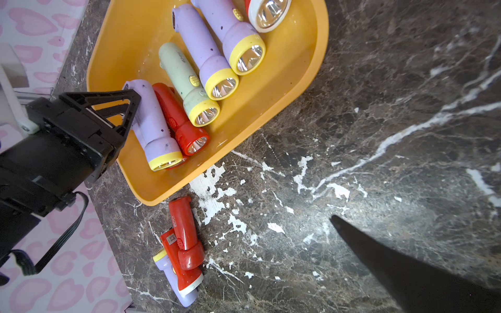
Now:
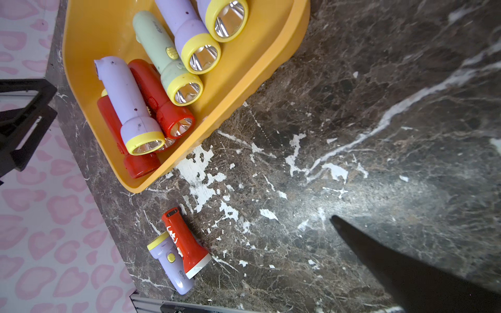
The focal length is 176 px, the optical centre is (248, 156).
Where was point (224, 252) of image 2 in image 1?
[230, 264]
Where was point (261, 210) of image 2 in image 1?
[269, 224]
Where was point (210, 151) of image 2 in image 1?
[221, 167]
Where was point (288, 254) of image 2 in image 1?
[293, 266]
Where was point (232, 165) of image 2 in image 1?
[243, 181]
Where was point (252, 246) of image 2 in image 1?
[259, 258]
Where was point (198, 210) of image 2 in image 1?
[206, 222]
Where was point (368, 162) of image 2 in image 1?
[367, 183]
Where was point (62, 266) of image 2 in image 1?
[57, 278]
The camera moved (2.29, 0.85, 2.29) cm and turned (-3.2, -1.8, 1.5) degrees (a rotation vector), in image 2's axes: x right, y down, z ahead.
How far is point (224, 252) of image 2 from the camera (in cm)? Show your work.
Match in image 1: (230, 264)
Lens distortion: small, but non-square pixels can throw off triangulation
Depth by eye: about 26.9 cm
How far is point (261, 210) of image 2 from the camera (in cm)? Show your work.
Match in image 1: (269, 224)
Lens distortion: small
With the camera's turn undone = (269, 224) rotated by (3.2, 1.8, -1.5) degrees = (276, 213)
Disparity in x = 276 - 261 = 15 px
Pixels from centre = 276 - 248 = 28 px
Depth = (focal length * move right - pixels from centre * move ahead) / disparity = (176 * 2.29 - 28 * 2.29) / 15 = (403.04 - 64.12) / 15 = 338.92 / 15 = 22.6 cm
